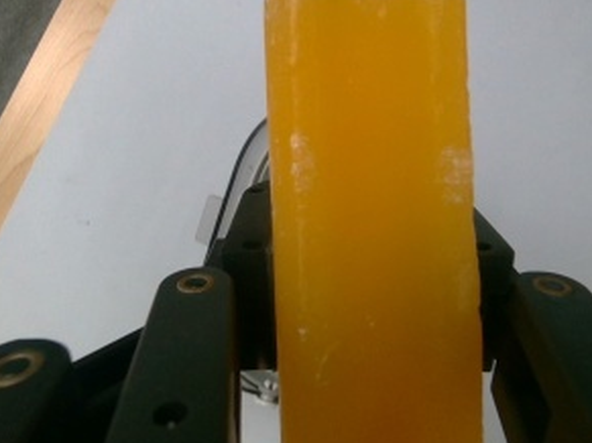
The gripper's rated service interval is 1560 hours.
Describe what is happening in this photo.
A long, slightly translucent block sits upright in the middle of the view, in front of or between the dark jaws of a gripper. Behind it is a plain pale surface, with a clear curved object partly hidden by the block. A strip of wood-like material shows in the top left corner.
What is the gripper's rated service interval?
The gripper's rated service interval is 1560 hours.
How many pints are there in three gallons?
There are 24 pints in three gallons.
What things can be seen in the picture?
There is an orange bar, a dark gripper, a partly hidden clear object with a curved edge, a pale surface and a wood-like strip.
how far the orange soap bar near <375, 236> from the spot at <125, 133>
(in meters) Leave out the unit.
0.241
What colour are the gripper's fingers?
The gripper's fingers are black or very dark.
Check: the spot at <546, 15> nearer than 0.15 m to camera?
no
Find the distance between the orange soap bar near <375, 236> and the camera. (in meters) Leave out the unit.
0.074
